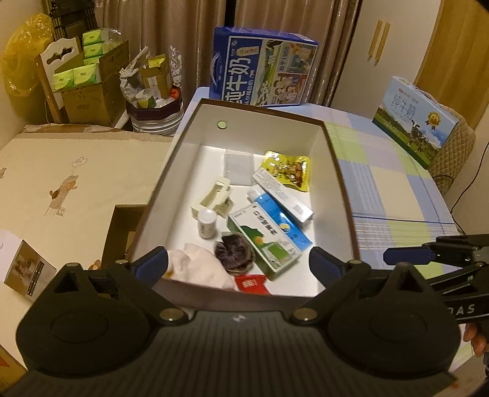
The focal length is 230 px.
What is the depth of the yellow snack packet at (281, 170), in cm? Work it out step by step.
Real size ≈ 9.4 cm
Edges: (263, 168), (309, 174)
Size in pixels = √((309 − 263)² + (174 − 168)²) = 46 px
Depth = focal length × real size ÷ size in pixels = 230 × 9.4 ÷ 46 = 47.0 cm
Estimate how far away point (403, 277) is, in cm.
6.9
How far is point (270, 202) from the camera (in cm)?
37.9
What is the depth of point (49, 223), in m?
0.583
